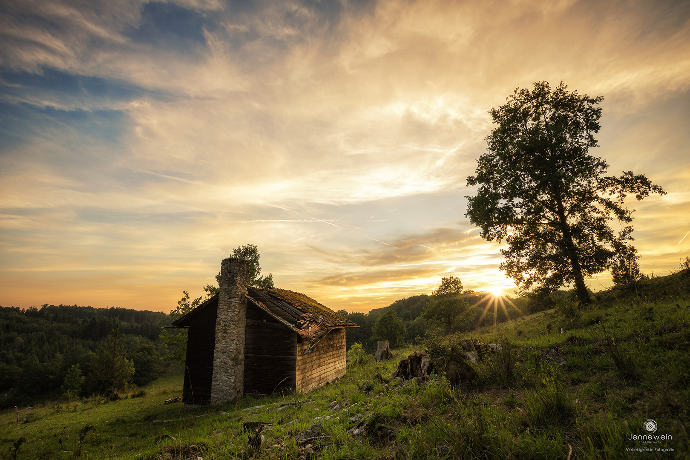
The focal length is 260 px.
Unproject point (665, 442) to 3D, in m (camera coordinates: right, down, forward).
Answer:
(3.66, 2.43, 3.02)

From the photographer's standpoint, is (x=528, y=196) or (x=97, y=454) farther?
(x=528, y=196)

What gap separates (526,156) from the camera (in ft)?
51.3

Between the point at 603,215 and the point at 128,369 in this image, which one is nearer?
the point at 603,215

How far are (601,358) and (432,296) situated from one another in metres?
40.8

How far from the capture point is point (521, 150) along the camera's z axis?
15609 mm

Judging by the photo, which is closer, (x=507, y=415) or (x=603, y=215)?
(x=507, y=415)

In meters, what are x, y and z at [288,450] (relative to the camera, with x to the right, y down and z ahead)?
(-1.16, 4.54, 5.45)

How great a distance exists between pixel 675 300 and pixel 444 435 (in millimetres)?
10991

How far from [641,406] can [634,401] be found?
0.76 feet

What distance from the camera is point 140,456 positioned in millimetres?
6738

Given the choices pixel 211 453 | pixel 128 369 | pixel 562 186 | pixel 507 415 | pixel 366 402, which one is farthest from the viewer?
pixel 128 369

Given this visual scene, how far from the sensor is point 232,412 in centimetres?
1184

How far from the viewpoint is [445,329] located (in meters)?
47.2

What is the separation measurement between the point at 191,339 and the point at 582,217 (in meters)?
23.6

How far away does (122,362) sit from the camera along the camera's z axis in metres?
42.1

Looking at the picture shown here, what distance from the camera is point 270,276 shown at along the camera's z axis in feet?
123

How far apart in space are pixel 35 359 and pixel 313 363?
9133 cm

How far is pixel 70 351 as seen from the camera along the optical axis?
75.5 metres

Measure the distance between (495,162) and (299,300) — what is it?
54.5ft

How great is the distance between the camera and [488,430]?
3986 millimetres

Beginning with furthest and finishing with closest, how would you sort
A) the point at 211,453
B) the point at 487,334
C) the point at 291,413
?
the point at 487,334 → the point at 291,413 → the point at 211,453

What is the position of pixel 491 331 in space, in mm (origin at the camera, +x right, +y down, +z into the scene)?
(8464, 5852, 15281)
